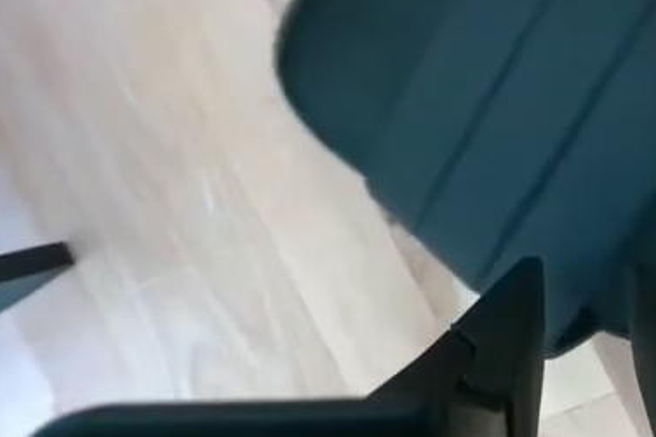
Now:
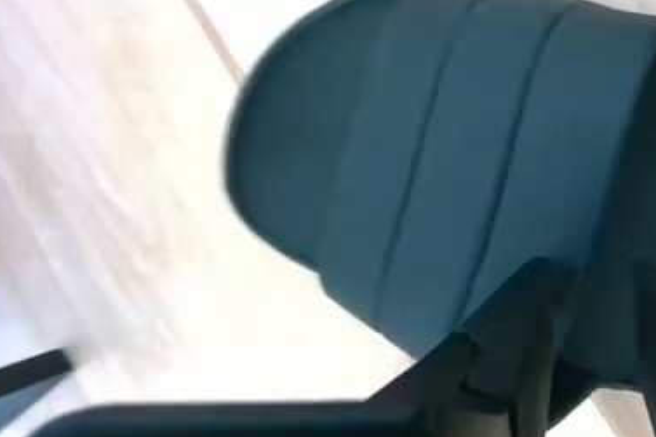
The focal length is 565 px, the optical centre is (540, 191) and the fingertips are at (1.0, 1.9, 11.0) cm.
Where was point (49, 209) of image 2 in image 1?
[60, 104]
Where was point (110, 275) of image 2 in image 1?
[120, 176]
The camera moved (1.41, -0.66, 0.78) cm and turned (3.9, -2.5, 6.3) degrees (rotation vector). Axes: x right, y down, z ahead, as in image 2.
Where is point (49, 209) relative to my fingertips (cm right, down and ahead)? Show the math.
In image 1: (60, 104)
Lens distortion: small
Without the rotation = (60, 104) rotated by (-3.9, 2.5, -6.3) degrees = (99, 195)
Disparity in x = 99 − 49 = 50 px
Pixels from centre = 99 − 540 = -441 px
Depth = (focal length × move right − pixels from centre × move ahead) / disparity = (565 × 1.41 − (-441) × 0.78) / 50 = (796.65 − (-343.98)) / 50 = 1140.63 / 50 = 22.8 cm
Right of the camera ≈ -20.1 cm
Down from the camera ≈ 0.8 cm
From the fingertips = (right, down, depth) − fingertips = (-20.1, 0.8, 22.8) − (1.0, 1.9, 11.0) = (-21.1, -1.1, 11.8) cm
Is that point where the fingertips would close? no
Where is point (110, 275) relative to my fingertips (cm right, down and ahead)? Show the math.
In image 1: (120, 176)
Lens distortion: small
Without the rotation = (120, 176) rotated by (-3.9, 2.5, -6.3) degrees = (159, 258)
Disparity in x = 159 − 110 = 49 px
Pixels from centre = 159 − 540 = -381 px
Depth = (focal length × move right − pixels from centre × move ahead) / disparity = (565 × 1.41 − (-381) × 0.78) / 49 = (796.65 − (-297.18)) / 49 = 1093.83 / 49 = 22.3 cm
Right of the camera ≈ -17.2 cm
Down from the camera ≈ 3.4 cm
From the fingertips = (right, down, depth) − fingertips = (-17.2, 3.4, 22.3) − (1.0, 1.9, 11.0) = (-18.2, 1.5, 11.3) cm
Is that point where the fingertips would close? no
